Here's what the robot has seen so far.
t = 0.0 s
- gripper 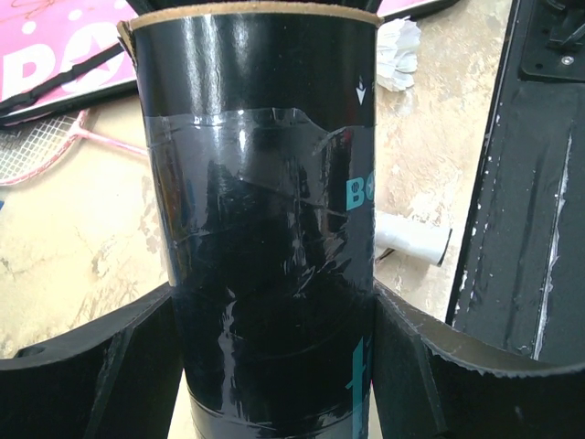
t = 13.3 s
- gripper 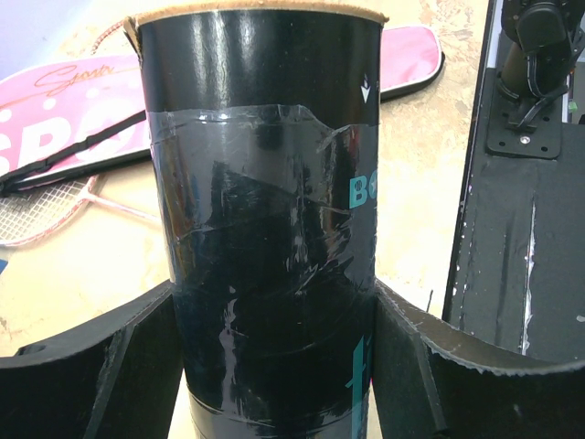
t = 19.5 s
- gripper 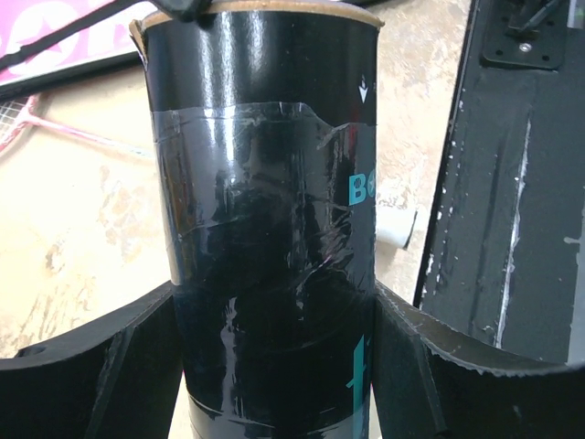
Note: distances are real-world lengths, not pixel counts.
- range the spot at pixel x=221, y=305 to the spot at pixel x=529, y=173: 31.5 cm
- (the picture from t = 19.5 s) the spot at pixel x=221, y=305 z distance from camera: 9.0 cm
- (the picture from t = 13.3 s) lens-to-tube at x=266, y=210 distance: 8.3 cm
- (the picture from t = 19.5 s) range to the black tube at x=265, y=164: 8.0 cm
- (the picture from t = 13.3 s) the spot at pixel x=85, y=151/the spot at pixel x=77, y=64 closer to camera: the spot at pixel x=85, y=151
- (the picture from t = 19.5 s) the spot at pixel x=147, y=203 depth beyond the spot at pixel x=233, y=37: 28.5 cm
